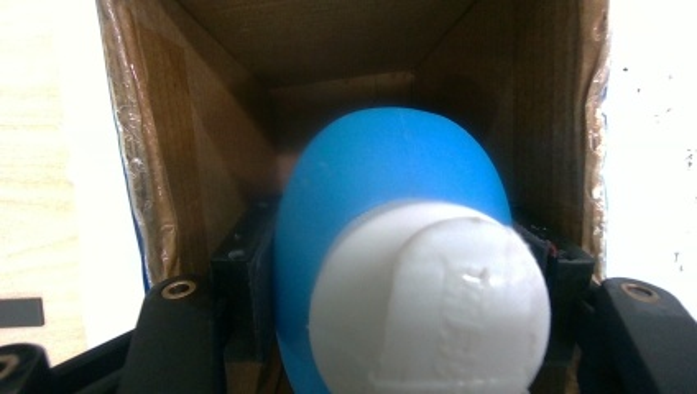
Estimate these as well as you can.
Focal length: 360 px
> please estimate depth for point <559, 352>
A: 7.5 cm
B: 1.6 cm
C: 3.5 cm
A
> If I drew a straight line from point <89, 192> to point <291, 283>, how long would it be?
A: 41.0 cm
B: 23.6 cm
B
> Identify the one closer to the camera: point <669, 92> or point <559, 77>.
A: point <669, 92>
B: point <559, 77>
B
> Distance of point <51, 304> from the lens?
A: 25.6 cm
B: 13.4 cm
A
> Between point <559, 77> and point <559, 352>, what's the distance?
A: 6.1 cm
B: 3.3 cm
A
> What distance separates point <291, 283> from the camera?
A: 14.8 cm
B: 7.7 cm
B
